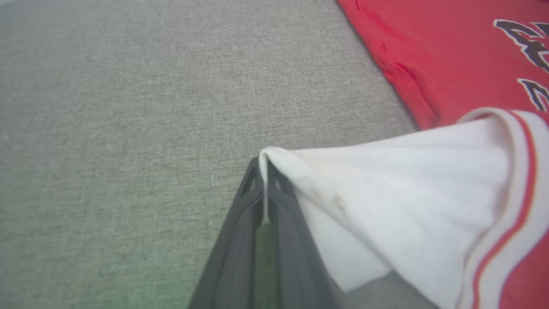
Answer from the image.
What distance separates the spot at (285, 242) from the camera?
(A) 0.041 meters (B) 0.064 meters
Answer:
(B)
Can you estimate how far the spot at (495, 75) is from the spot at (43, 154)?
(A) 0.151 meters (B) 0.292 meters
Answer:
(B)
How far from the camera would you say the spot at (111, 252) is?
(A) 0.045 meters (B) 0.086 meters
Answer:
(B)
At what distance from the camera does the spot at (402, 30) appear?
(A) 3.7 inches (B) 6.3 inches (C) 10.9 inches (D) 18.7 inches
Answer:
(B)
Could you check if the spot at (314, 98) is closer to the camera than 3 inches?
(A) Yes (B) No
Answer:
(B)
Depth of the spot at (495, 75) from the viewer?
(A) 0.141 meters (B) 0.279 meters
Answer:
(A)
